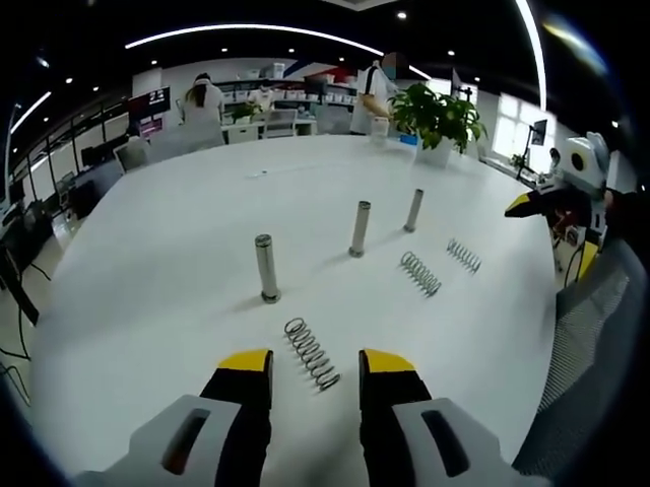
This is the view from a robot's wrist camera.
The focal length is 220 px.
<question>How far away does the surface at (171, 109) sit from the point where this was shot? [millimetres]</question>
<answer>1834 millimetres</answer>
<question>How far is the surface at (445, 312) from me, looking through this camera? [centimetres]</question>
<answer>16.3 centimetres</answer>
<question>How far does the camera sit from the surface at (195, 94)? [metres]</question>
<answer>1.423 metres</answer>
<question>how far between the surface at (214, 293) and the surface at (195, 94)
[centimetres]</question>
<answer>232.8 centimetres</answer>
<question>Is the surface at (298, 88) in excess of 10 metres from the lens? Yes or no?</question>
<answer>no</answer>
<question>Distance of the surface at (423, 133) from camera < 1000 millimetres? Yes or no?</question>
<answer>yes</answer>
